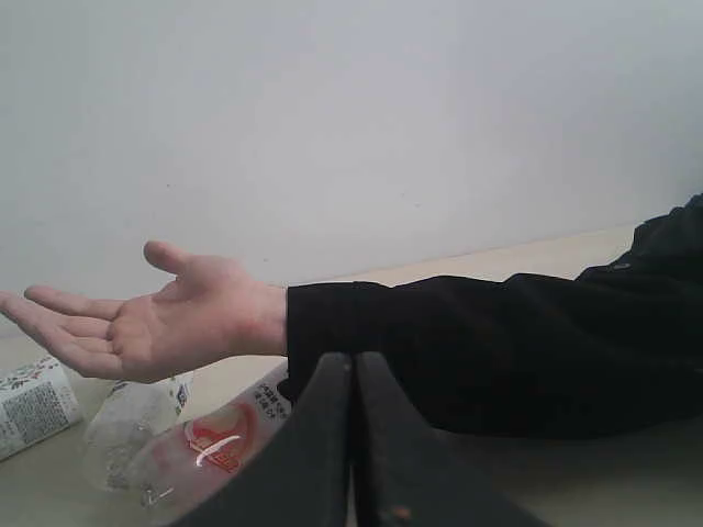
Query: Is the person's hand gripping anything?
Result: No, the hand is open and empty.
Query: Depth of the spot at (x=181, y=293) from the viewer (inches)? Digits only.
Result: 13.2
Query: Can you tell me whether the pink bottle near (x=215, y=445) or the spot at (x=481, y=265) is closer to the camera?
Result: pink bottle near (x=215, y=445)
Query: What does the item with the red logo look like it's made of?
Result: It looks like clear plastic.
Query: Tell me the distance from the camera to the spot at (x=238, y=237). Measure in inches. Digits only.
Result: 26.0
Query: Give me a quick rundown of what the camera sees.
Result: An arm in dark clothing reaches in from the right with its hand open, palm up, above a light surface. Beneath and beside the hand are clear plastic-looking bottles and a white cylindrical item with printed text. A plain pale wall fills the background, and the dark gripper shows at the bottom edge.
